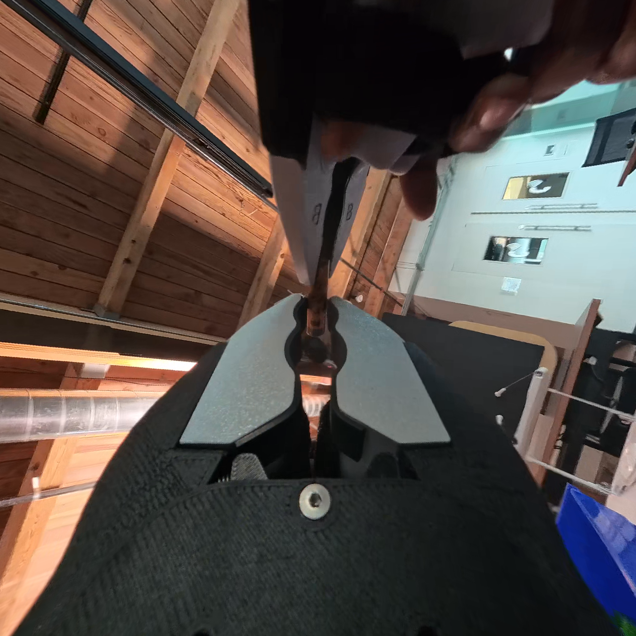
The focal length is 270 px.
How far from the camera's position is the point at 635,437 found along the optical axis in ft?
1.577

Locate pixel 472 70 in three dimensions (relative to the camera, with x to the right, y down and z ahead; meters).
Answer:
(0.045, -0.071, 0.077)

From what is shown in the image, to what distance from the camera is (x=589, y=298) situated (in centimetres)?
366.8

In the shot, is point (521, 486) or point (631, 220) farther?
point (631, 220)

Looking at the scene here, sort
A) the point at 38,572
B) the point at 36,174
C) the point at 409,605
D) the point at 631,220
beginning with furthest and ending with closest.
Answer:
the point at 631,220 > the point at 38,572 > the point at 36,174 > the point at 409,605

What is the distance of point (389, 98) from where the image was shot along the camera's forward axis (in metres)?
0.074

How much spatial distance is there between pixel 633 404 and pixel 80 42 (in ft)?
11.318

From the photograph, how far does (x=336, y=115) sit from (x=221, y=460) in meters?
0.097

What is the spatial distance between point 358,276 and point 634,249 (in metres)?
3.639

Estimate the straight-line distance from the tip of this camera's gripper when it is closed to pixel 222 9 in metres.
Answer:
3.002

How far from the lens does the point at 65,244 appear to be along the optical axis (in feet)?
6.014

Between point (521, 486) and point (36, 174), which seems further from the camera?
point (36, 174)

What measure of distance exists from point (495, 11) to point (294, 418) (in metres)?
0.115

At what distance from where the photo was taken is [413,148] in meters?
0.101

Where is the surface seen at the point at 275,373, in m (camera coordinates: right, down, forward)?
(-0.013, 0.017, 0.082)

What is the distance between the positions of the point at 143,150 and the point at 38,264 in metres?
1.085

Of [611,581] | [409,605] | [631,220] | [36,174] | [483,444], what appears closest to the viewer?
[409,605]

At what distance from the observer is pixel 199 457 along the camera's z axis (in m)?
0.061

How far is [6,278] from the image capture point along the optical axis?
1.672m

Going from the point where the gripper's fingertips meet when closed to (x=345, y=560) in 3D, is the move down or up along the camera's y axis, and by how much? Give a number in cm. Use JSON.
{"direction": "down", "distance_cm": 4.8}

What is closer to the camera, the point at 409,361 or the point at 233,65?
the point at 409,361

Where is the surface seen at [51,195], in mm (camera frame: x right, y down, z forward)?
(-1730, -795, 1732)

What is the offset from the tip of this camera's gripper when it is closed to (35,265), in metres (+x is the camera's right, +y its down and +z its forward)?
(-1.856, -0.335, 1.609)

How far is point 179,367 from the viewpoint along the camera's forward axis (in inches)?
59.05

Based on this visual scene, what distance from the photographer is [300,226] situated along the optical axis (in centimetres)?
10.1

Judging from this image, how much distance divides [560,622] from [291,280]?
138.01 inches

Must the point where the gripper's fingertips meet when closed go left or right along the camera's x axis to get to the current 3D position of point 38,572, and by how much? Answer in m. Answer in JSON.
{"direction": "left", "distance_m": 2.233}
